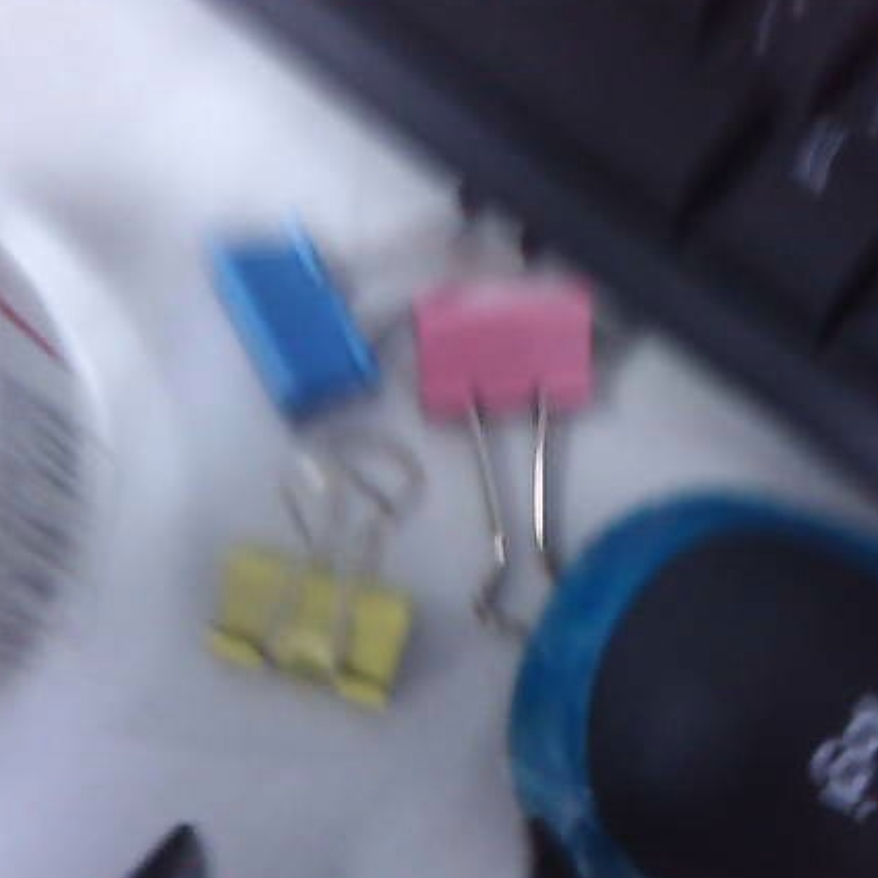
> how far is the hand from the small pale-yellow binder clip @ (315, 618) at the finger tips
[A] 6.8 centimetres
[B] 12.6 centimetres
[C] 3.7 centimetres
C
